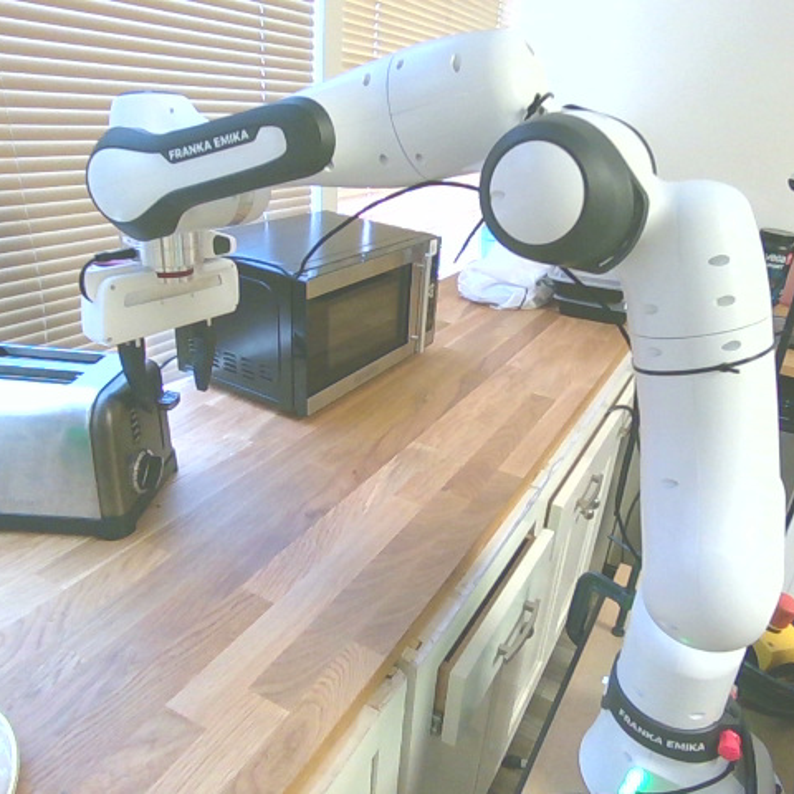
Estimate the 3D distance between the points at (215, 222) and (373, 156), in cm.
21.6
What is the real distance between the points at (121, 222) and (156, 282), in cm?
15.5
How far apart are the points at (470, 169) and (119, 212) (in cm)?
31.8
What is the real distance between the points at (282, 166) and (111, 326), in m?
0.31
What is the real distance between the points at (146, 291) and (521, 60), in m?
0.49
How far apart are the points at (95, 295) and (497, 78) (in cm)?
47.6
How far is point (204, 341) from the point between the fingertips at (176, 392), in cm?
7.4
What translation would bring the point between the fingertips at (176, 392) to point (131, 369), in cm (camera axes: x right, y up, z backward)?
-2.3, 2.7, 6.5
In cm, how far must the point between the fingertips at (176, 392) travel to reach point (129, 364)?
7.9
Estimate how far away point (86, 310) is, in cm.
69.9
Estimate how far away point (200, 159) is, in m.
0.56
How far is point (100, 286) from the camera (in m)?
0.69
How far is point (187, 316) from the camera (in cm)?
79.5
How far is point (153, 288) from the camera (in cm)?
74.3
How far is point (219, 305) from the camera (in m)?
0.83
